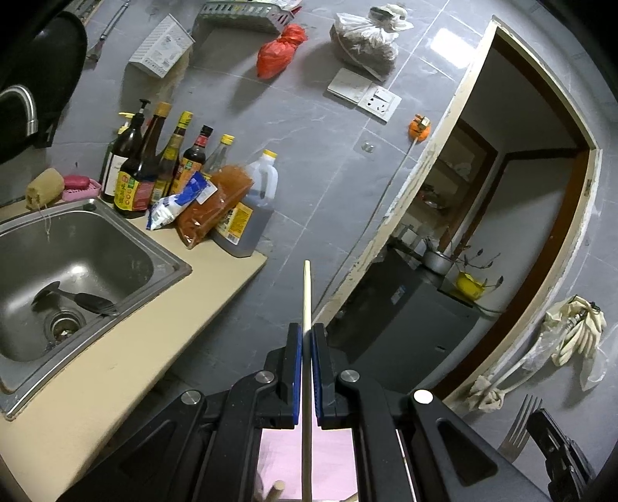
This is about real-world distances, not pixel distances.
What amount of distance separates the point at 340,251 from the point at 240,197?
0.284 meters

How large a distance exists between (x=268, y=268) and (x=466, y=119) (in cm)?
198.1

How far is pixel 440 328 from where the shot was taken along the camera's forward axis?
1.041 meters

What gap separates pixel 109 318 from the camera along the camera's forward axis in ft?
0.729

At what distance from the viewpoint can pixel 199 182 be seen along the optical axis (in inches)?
19.49

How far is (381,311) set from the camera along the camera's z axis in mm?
1177

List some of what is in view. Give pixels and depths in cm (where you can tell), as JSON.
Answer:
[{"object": "pale wooden chopstick", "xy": [306, 293]}, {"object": "beige counter", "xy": [115, 359], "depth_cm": 19.2}, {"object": "steel sink", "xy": [89, 247]}, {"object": "fork", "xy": [519, 424]}]

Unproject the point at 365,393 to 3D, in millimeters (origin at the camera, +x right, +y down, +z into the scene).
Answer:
(20, 41, 70)

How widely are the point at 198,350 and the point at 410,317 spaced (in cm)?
92.4

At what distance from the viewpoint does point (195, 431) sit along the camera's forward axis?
0.174ft

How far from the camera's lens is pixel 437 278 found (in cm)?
120.8

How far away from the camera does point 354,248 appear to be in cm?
60.2

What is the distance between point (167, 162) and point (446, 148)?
198.6 centimetres

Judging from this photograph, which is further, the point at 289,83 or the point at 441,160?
the point at 441,160

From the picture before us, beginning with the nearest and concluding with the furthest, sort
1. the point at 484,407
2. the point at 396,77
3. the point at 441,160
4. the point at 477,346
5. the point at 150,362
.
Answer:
the point at 150,362 → the point at 396,77 → the point at 484,407 → the point at 477,346 → the point at 441,160

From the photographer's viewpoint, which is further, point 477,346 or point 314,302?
point 477,346

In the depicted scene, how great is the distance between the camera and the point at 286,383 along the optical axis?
2.96 inches

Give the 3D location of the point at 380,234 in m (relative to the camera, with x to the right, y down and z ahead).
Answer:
(0.193, -0.088, 0.588)
